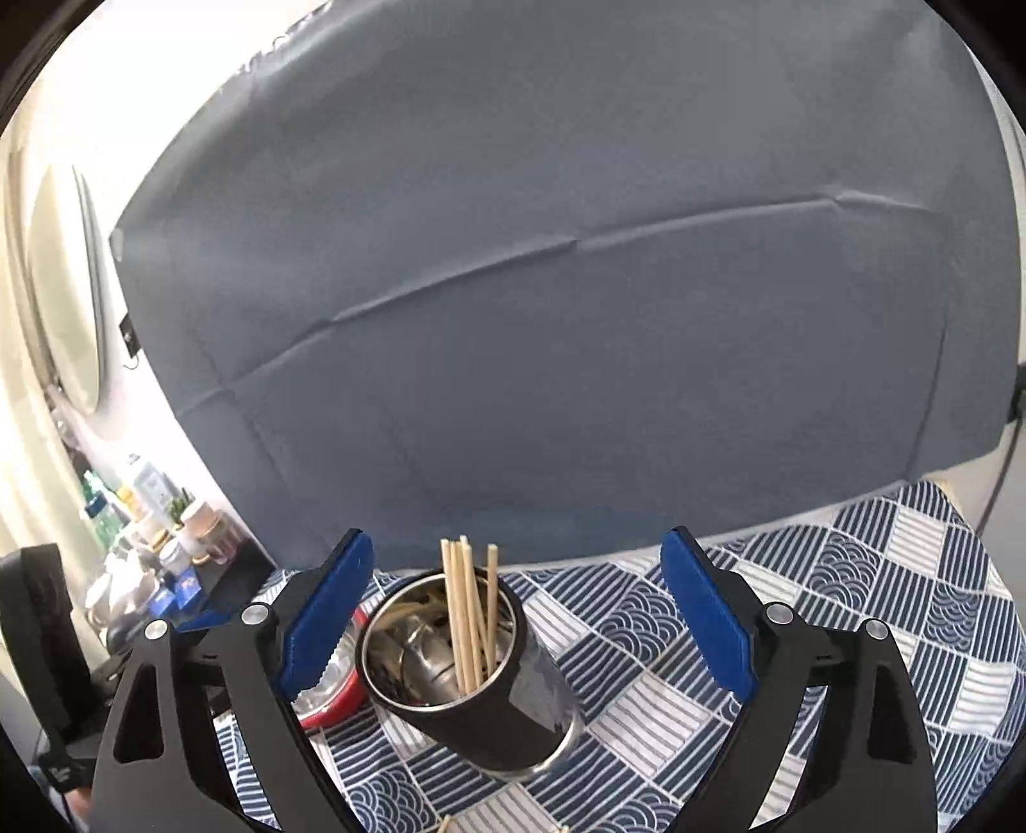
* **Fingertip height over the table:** 25.0 centimeters
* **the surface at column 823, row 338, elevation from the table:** 20.9 centimeters
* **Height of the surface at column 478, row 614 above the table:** 14.4 centimeters
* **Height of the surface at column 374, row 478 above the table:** 15.4 centimeters
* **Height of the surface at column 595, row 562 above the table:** 0.0 centimeters
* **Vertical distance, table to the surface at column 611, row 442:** 15.1 centimeters
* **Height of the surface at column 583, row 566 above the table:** 0.0 centimeters
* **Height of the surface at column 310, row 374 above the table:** 28.1 centimeters
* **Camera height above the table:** 34.1 centimeters
